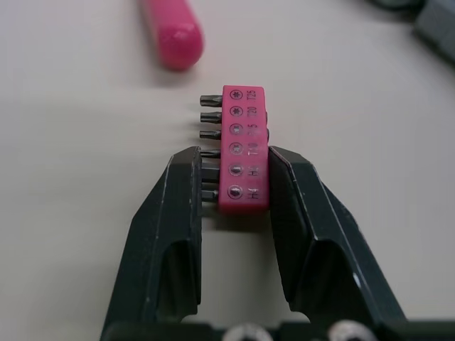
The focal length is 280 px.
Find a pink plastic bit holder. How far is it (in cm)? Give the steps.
Location: (242, 114)
Endpoints: (220, 148), (268, 148)
Size in the image = 268 - 220 = 48 px
Real size ~ 1.6 cm
Depth = focal length * real size / size in the image = 280 * 1.6 / 48 = 9.3 cm
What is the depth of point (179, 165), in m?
0.074
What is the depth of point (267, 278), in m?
0.085
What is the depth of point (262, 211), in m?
0.087
